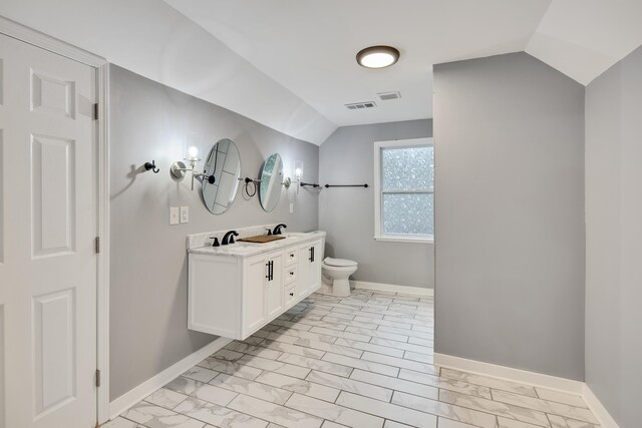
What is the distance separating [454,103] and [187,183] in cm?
220

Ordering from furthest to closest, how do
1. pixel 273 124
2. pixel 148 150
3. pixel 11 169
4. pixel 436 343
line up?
1. pixel 273 124
2. pixel 436 343
3. pixel 148 150
4. pixel 11 169

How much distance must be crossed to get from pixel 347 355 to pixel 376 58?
2460mm

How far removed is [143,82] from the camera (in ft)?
6.75

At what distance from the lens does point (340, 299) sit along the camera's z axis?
414 centimetres

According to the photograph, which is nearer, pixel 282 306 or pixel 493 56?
pixel 493 56

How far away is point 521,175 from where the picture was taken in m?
2.25

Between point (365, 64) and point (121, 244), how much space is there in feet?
7.29

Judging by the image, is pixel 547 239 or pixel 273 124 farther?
pixel 273 124

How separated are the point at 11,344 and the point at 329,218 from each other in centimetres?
374

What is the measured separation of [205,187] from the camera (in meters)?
2.59

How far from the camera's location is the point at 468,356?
242 cm

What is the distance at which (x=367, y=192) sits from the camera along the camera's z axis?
4.58m

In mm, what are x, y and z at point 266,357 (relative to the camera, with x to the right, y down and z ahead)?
(-465, 1220, 2621)

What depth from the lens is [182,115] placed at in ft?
7.78

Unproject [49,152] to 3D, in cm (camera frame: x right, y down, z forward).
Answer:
(-138, -31, 157)

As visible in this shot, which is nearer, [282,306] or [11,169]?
[11,169]

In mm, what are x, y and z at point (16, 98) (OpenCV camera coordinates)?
(-1410, -534, 1428)

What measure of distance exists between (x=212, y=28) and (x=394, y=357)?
2852 mm

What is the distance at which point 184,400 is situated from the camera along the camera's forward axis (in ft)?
6.72

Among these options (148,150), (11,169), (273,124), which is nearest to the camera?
(11,169)

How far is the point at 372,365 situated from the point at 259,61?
2650 millimetres

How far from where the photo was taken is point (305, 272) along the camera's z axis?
131 inches
